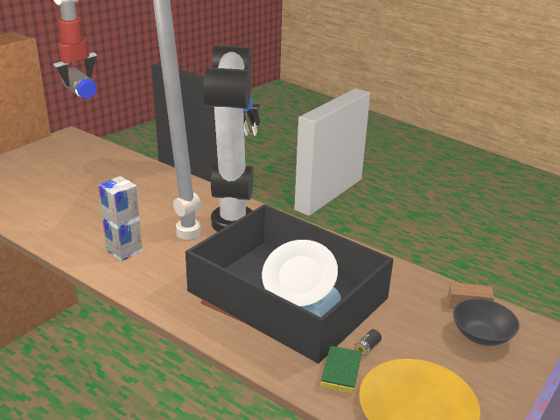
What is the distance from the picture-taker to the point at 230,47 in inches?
76.79

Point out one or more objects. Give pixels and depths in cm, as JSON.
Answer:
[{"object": "block", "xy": [467, 293], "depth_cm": 159.3}, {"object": "plate", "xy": [300, 271], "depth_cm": 155.3}]

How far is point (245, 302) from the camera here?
1512 mm

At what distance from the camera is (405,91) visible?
4.530 m

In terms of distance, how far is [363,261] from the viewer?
163.2 centimetres

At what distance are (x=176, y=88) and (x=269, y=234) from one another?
18.20 inches

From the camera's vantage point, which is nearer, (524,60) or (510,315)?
(510,315)

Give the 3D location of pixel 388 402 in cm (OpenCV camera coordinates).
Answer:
(22.0, 39.0, 134.0)

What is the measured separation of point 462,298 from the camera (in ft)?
5.227

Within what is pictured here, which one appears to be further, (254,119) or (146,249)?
(254,119)

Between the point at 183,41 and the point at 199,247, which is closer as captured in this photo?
the point at 199,247

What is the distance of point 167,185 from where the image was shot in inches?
83.09

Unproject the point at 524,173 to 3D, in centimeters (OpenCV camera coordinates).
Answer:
(147.8, -21.9, 398.3)

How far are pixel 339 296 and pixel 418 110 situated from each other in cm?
319.1

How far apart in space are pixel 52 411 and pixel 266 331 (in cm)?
117.6

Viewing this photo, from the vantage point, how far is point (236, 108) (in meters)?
1.656

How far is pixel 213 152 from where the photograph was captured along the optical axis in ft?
9.146

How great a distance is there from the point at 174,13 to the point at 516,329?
11.371 feet
